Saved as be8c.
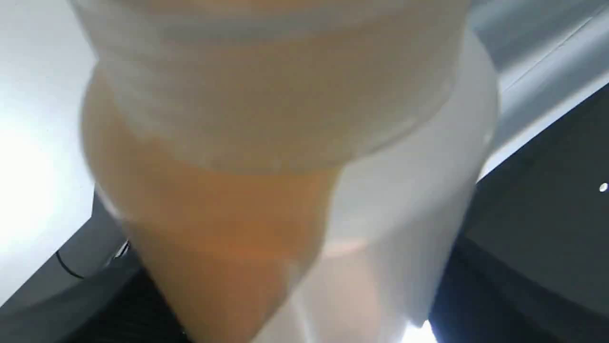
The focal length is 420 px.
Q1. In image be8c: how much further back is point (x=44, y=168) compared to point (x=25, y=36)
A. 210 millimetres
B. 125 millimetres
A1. B

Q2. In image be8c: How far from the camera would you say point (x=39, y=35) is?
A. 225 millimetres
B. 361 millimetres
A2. B

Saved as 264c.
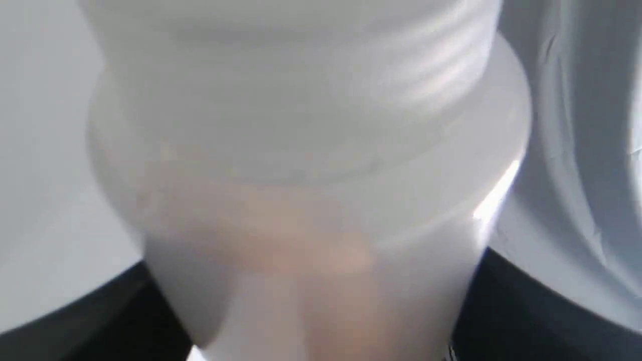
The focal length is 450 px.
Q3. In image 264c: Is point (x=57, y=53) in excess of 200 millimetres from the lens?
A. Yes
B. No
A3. A

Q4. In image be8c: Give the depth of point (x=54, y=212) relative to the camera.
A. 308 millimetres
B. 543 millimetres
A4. B

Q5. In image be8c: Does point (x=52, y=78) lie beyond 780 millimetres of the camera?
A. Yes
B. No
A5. B

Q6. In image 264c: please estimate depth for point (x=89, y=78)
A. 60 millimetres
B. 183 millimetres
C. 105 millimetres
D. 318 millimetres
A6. D

